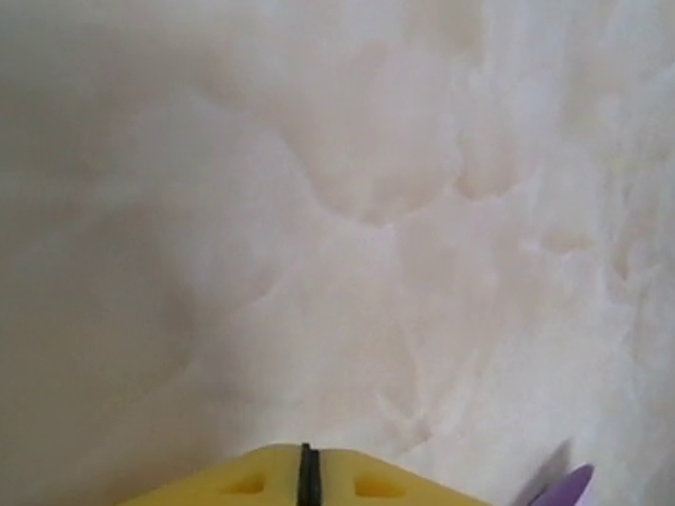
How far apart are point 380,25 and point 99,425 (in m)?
0.065

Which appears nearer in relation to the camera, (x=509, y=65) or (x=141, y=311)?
(x=141, y=311)

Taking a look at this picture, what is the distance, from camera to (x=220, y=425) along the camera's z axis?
0.097m

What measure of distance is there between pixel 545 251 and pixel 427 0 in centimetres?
6.5

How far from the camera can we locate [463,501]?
78 mm

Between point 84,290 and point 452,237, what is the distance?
0.070 m

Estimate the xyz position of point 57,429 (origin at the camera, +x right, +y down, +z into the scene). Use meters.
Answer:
(-0.030, 0.019, 0.079)

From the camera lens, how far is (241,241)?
0.307 ft

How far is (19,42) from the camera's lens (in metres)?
0.068

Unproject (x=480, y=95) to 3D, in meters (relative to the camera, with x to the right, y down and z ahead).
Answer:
(0.025, -0.027, 0.129)

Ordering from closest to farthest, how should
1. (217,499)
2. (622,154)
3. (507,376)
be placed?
(217,499), (507,376), (622,154)

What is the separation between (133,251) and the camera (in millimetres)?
82

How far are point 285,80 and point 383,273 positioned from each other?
0.120ft

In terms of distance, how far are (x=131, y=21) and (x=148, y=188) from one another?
0.059ft

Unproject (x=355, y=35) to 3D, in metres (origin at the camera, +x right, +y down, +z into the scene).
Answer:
(0.003, -0.030, 0.102)

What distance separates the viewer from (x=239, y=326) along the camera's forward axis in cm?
9.6

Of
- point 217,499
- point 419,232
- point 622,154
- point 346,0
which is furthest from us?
point 622,154

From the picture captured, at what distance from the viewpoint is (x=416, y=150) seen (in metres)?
0.118

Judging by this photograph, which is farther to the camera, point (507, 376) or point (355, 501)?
point (507, 376)

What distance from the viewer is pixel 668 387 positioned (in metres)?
0.236

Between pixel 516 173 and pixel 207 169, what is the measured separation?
0.074 m

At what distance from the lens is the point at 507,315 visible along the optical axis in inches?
5.88

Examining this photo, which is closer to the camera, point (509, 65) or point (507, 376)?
point (509, 65)
